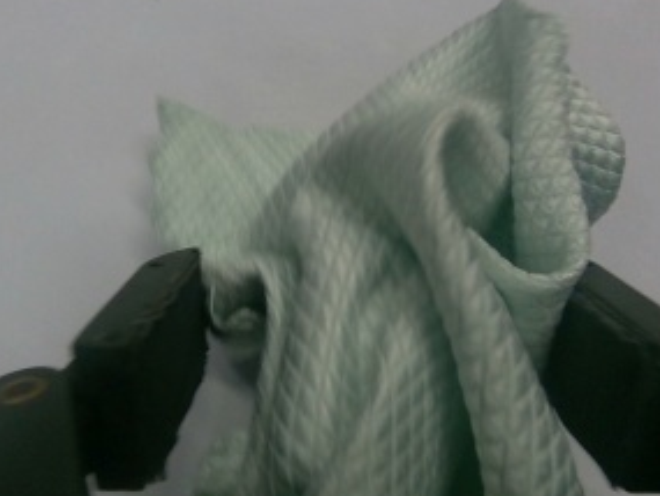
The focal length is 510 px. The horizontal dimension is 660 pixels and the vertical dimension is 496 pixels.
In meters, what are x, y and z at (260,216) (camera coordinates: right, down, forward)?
(-0.014, -0.006, 0.099)

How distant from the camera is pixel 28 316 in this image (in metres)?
0.116

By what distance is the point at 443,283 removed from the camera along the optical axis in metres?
0.073

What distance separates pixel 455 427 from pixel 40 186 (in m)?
0.117

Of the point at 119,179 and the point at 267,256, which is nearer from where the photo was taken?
the point at 267,256

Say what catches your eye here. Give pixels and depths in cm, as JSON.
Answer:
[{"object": "newly appeared green cloth", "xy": [408, 311], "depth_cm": 7.8}]

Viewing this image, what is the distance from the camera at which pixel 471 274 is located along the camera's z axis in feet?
0.236

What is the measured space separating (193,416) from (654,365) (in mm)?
78

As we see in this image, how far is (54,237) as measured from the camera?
4.90 inches

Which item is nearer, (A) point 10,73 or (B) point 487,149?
(B) point 487,149

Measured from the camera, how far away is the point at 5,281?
11.9 centimetres

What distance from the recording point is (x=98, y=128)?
13.7 cm

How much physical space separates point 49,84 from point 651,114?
17.5 cm

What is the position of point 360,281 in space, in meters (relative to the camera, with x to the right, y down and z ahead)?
(0.005, 0.005, 0.080)

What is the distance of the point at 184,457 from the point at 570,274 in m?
0.077

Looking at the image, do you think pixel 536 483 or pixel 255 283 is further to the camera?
pixel 255 283

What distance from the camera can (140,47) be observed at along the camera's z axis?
148 mm

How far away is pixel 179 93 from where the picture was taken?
14.3cm
